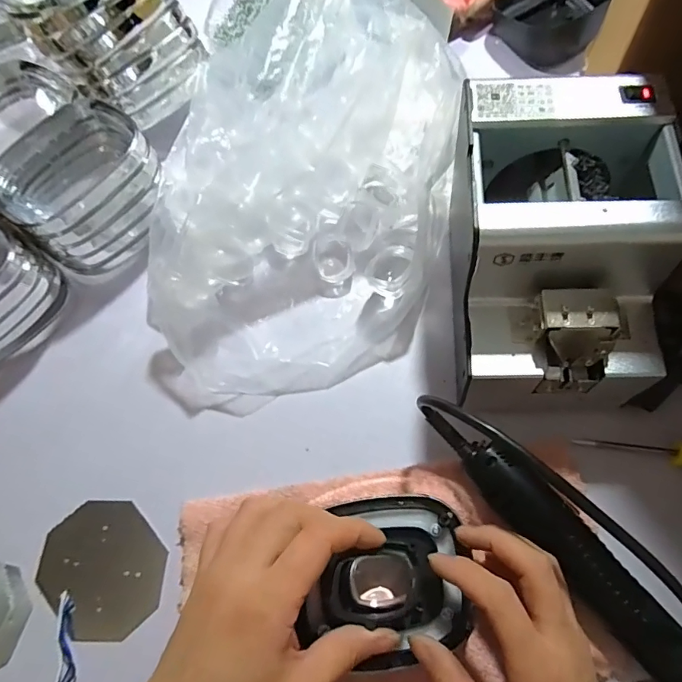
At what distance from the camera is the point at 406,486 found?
335 mm

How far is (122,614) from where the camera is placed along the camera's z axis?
335 millimetres

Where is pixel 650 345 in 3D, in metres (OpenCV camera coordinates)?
(0.197, 0.003, 0.275)

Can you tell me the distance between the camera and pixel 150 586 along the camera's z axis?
0.341m

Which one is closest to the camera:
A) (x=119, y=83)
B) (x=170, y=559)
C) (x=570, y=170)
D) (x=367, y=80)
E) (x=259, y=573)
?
(x=259, y=573)

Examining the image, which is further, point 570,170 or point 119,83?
point 119,83

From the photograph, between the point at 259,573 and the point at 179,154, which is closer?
the point at 259,573

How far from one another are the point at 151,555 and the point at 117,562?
24mm

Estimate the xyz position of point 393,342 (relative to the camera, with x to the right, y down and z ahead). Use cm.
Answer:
(4.7, 0.2, 39.1)

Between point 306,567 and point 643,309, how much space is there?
10.15 inches

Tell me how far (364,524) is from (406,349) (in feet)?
0.546

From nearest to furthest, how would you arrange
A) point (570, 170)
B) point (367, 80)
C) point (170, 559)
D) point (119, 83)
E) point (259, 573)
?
point (259, 573) → point (570, 170) → point (170, 559) → point (367, 80) → point (119, 83)

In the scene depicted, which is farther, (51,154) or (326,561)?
(51,154)

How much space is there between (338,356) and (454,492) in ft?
0.465

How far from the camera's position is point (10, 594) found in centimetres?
35.6

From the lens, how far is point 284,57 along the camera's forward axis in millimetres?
416

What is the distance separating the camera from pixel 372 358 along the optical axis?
38.8cm

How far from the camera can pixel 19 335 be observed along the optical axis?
411 mm

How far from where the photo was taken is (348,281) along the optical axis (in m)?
0.420

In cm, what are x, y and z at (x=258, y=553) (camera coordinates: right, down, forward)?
(-4.1, 11.0, 24.4)

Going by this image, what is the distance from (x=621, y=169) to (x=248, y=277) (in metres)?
0.304

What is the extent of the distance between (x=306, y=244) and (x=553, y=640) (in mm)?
348

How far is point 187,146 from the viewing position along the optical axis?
1.433 ft
